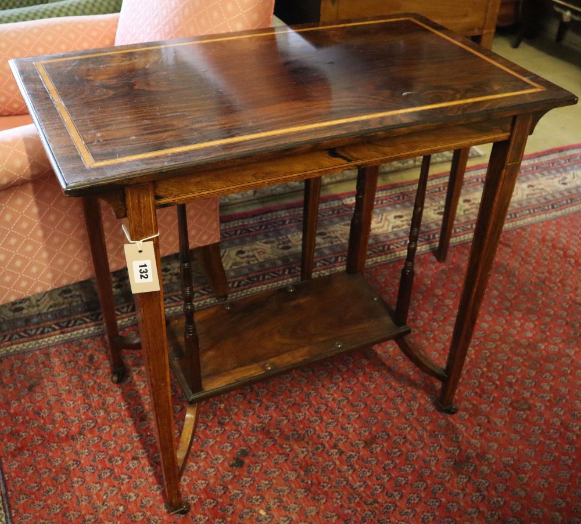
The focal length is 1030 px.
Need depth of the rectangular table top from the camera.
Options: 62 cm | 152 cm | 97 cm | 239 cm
152 cm
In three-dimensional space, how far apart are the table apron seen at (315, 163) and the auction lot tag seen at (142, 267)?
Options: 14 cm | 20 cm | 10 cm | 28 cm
28 cm
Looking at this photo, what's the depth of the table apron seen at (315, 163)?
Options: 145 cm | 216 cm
145 cm
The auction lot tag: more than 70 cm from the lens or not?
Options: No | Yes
Yes
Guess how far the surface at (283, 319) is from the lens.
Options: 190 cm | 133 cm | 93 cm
190 cm
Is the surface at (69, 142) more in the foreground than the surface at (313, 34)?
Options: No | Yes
Yes
